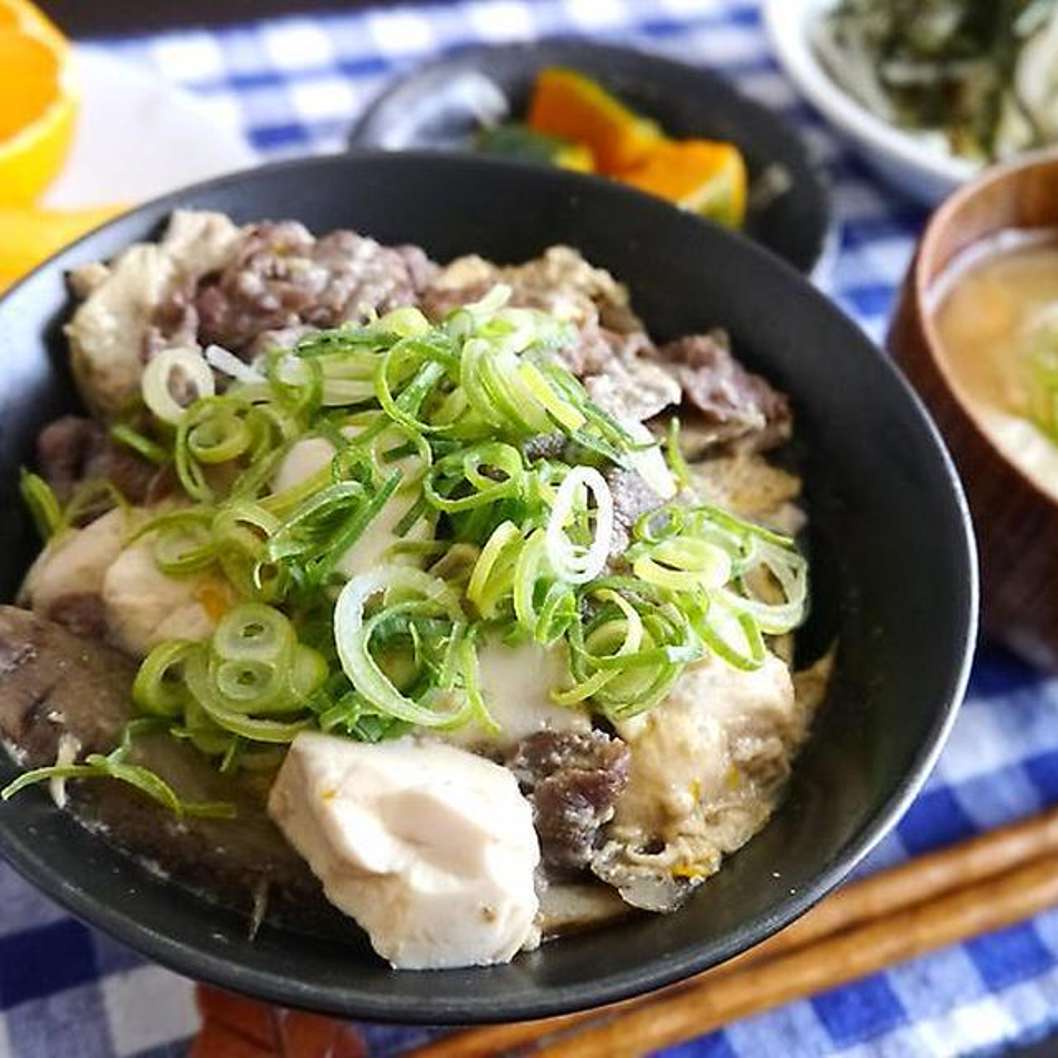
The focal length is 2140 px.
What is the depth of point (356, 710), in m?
0.302
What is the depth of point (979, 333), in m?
0.414
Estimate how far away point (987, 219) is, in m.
0.416
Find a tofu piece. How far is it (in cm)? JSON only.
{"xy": [414, 845], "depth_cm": 29.9}
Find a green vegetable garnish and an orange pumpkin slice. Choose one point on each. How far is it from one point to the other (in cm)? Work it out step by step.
Green vegetable garnish: pixel (445, 551), depth ≈ 31.6 cm
Orange pumpkin slice: pixel (590, 119), depth ≈ 47.4 cm
Difference in the image plane ≈ 9.7 cm
Depth difference = 47.4 − 31.6 = 15.8 cm
Total distance = √(difference in the image plane² + depth difference²) = √(9.7² + 15.8²) = 18.5 cm
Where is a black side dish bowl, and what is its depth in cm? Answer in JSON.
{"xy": [635, 83], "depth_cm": 48.5}
